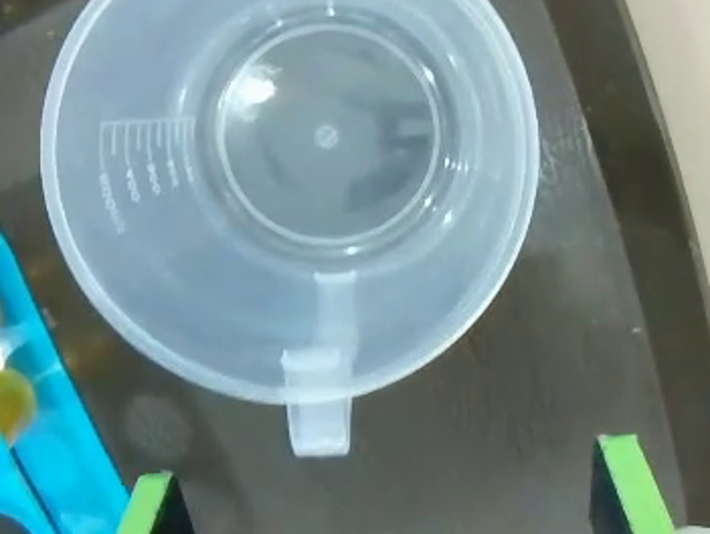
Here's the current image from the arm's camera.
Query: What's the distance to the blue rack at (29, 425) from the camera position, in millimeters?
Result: Close to 246 mm.
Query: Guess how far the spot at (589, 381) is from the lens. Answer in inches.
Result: 10.3 in, roughly.
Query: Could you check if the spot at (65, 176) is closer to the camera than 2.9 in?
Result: Nope.
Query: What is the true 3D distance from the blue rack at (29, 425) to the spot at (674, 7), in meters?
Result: 0.278 m
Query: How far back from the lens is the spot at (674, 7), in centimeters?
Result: It's about 23.4 cm away.
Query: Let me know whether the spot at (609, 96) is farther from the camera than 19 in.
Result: Nope.
